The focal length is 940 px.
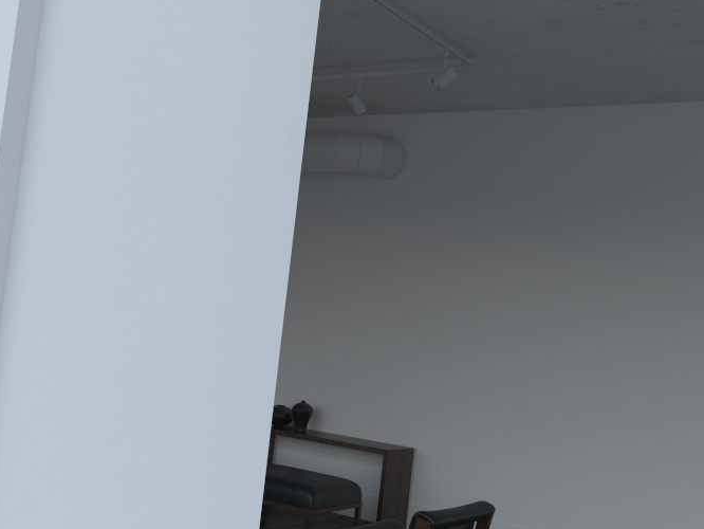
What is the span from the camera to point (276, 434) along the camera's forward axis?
288 inches

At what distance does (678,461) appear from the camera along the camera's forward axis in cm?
602

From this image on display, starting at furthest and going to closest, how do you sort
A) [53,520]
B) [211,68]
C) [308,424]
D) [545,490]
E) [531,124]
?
[308,424] > [531,124] > [545,490] > [211,68] > [53,520]

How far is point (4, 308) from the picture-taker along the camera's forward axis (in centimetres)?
72

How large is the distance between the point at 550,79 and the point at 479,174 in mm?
1132

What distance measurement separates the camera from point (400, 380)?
7.25 meters

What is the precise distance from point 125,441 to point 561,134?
628 centimetres

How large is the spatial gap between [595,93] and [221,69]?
5810 mm

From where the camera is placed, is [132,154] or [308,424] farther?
[308,424]

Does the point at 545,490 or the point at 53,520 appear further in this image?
the point at 545,490

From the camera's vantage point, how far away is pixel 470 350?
6949 mm

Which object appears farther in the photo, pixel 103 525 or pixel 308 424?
pixel 308 424

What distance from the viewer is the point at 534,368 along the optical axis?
6653 mm

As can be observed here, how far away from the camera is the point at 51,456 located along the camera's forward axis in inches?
30.1

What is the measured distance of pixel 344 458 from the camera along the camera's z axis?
745 centimetres

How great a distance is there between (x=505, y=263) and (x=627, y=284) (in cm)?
93

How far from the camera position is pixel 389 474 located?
22.2ft

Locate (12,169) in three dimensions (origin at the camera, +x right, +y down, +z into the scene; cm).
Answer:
(-26, -7, 72)

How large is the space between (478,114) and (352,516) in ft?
10.7

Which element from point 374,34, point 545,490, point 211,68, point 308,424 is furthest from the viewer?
point 308,424

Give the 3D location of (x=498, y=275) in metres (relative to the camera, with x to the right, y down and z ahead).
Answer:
(1.08, 0.08, 6.90)

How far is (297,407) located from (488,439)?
1.57 metres

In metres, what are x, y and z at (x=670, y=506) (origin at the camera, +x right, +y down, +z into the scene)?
(2.07, 1.57, 6.01)
